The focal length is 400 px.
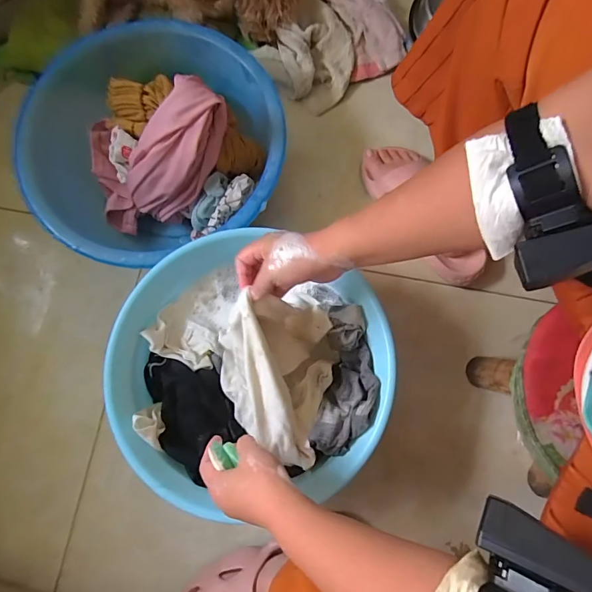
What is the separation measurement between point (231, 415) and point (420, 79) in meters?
0.486

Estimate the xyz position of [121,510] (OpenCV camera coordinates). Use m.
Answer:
(-0.254, 0.312, 0.581)

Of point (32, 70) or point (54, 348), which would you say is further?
point (32, 70)

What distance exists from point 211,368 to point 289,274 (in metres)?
0.219

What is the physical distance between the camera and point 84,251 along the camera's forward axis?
0.536 metres

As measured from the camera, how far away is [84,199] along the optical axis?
61.4 centimetres

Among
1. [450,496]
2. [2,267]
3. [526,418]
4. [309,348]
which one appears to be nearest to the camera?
[526,418]

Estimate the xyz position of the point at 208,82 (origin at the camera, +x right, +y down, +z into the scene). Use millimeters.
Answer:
(-139, -338, 638)

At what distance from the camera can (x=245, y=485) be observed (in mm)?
362

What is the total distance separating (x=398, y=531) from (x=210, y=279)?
1.438ft

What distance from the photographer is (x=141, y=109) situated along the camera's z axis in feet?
1.906

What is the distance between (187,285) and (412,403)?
1.219 ft

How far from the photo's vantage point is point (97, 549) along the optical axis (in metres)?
0.572

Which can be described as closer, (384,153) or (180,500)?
(180,500)

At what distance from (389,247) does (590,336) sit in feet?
0.543

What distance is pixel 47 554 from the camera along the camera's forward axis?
56.8 cm

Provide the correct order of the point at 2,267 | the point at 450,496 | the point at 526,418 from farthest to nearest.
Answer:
the point at 2,267, the point at 450,496, the point at 526,418

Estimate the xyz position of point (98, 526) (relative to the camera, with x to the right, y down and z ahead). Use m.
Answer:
(-0.287, 0.335, 0.580)

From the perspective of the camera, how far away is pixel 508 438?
0.592 meters

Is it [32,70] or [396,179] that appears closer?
[396,179]

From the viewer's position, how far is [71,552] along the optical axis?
571 mm

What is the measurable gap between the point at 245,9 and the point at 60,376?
0.658 m

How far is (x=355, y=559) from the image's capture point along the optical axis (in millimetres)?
275
